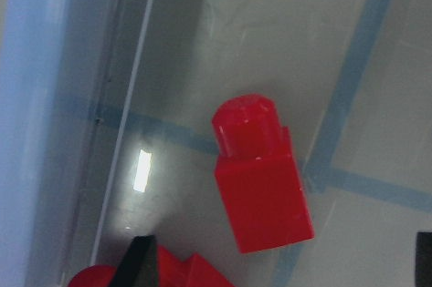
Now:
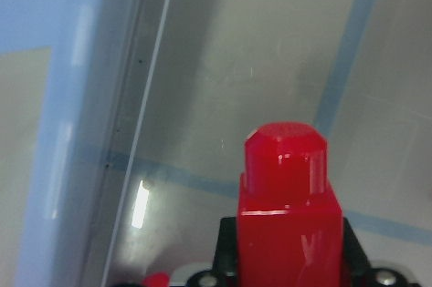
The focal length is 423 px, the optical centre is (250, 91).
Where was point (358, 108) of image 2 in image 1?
[392, 59]
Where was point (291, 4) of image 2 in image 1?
out of view
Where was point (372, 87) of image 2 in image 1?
[409, 34]
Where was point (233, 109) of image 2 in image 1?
[244, 58]
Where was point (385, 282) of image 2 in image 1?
on the gripper
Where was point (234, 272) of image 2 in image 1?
on the gripper
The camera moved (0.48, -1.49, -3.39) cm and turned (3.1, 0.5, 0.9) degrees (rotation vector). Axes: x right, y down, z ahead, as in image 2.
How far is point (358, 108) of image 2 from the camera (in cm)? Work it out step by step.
In image 1: (392, 59)
Lens distortion: small
Corrected for the turn = (392, 59) rotated by (-3.1, -0.5, -0.9) degrees = (387, 80)
Shift in x = 387 - 358 = 29 px
Pixels from centre = 387 - 250 = 137 px
Depth = (focal length * move right - pixels from centre * move ahead) / shift = (423 * 0.48 - 137 * (-3.39)) / 29 = (203.04 - (-464.43)) / 29 = 667.47 / 29 = 23.0 cm
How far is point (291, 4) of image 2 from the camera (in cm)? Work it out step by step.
In image 1: out of view, so can't triangulate
Depth by eye ~ 21.7 cm
